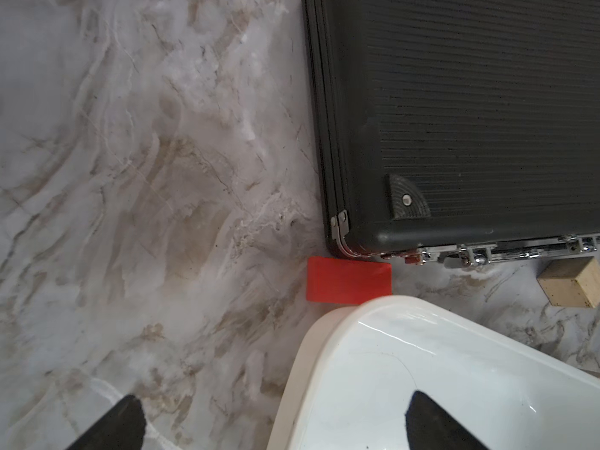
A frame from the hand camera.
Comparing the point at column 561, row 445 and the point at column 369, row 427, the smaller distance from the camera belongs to the point at column 369, row 427.
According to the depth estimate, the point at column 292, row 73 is 0.232 metres from the camera.
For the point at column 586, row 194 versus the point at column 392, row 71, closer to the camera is the point at column 392, row 71.
